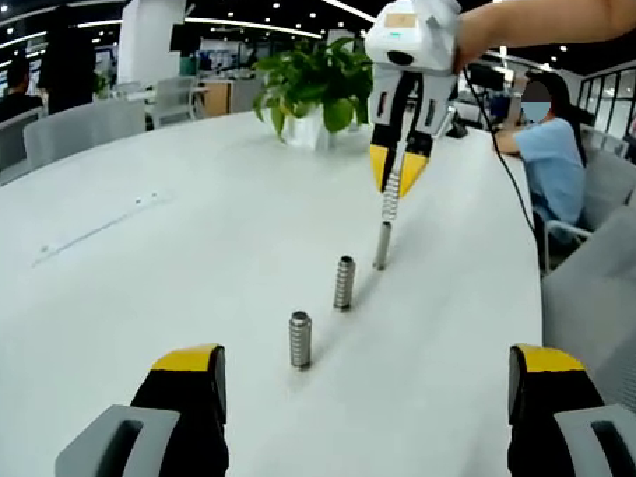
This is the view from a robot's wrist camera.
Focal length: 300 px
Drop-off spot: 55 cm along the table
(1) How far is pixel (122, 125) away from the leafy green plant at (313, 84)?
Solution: 91.7 centimeters
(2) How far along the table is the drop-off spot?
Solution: The drop-off spot is 55 cm along the table.
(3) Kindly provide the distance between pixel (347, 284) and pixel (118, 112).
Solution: 124.9 centimeters
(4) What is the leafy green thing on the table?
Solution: A potted plant
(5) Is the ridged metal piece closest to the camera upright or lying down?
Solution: It is standing upright on the table.
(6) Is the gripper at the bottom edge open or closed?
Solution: Wide open
